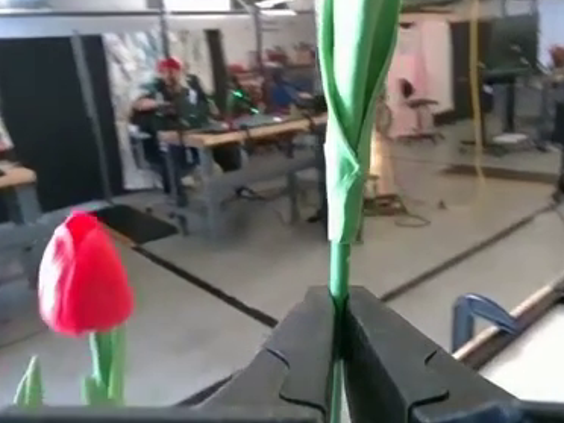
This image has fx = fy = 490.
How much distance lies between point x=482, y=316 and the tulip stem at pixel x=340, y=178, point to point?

~2.2 ft

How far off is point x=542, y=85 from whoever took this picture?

~18.0 ft

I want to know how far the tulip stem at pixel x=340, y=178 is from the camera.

~0.3 ft

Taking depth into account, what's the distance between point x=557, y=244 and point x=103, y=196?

~13.1 ft

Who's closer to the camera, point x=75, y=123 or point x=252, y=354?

point x=252, y=354

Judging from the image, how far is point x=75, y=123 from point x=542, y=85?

~16.3 ft

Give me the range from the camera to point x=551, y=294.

~2.4 ft

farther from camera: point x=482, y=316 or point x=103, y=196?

point x=103, y=196

